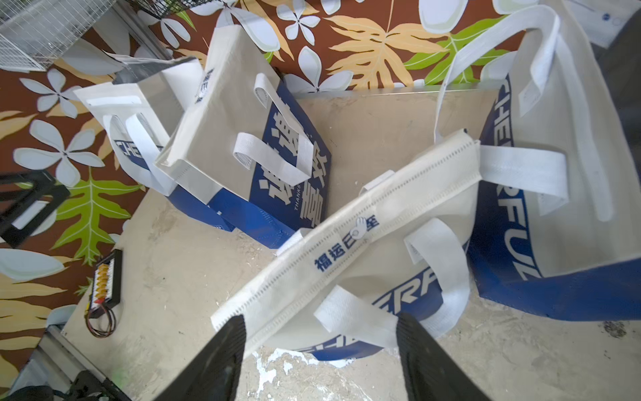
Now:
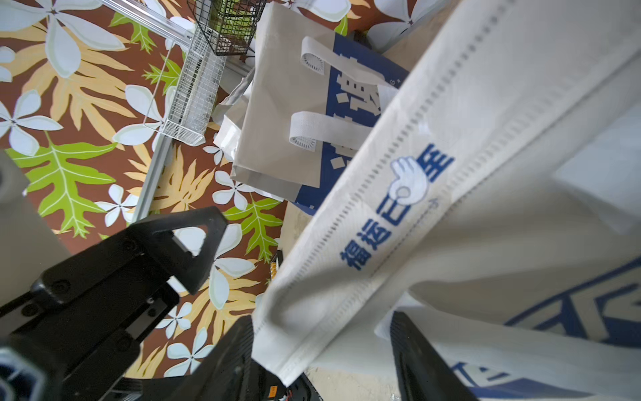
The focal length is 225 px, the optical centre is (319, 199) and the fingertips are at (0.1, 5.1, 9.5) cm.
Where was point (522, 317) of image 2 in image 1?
[376, 302]
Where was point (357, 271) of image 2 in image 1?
[321, 272]
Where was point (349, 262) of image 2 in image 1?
[318, 266]
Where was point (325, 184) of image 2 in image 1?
[253, 199]
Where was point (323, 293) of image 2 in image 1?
[296, 285]
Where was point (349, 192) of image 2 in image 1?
[333, 227]
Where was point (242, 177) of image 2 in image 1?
[167, 168]
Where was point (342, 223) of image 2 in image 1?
[323, 243]
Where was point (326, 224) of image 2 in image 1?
[315, 241]
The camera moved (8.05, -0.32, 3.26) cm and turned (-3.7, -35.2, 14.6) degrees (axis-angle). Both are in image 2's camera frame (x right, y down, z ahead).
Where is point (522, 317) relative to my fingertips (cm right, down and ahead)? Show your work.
In image 1: (376, 302)
Lens distortion: small
Corrected for the turn = (376, 302) rotated by (3.7, 35.2, -14.6) degrees = (617, 285)
Disparity in x = 617 - 522 = 95 px
Pixels from centre = 617 - 319 = 298 px
Depth = (focal length * move right - pixels from centre * move ahead) / disparity = (225 * 8.05 - 298 * 3.26) / 95 = (1811.25 - 971.48) / 95 = 839.77 / 95 = 8.8 cm
Right of the camera: about 8.0 cm
Down from the camera: about 4.3 cm
From the fingertips = (right, down, depth) - fingertips = (8.0, 4.3, 8.8) - (0.1, 5.1, 9.5) = (7.9, -0.8, -0.7) cm
Would closing now pinch that exact spot? no
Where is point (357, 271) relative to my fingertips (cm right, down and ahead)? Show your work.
In image 1: (321, 272)
Lens distortion: small
Corrected for the turn = (321, 272) rotated by (3.7, 35.2, -14.6) degrees = (501, 248)
Disparity in x = 501 - 357 = 144 px
Pixels from centre = 501 - 319 = 182 px
Depth = (focal length * move right - pixels from centre * move ahead) / disparity = (225 * 8.05 - 182 * 3.26) / 144 = (1811.25 - 593.32) / 144 = 1217.93 / 144 = 8.5 cm
Right of the camera: about 1.4 cm
Down from the camera: about 2.5 cm
From the fingertips = (right, down, depth) - fingertips = (1.4, 2.5, 8.5) - (0.1, 5.1, 9.5) = (1.3, -2.6, -1.0) cm
Would closing now pinch that exact spot? no
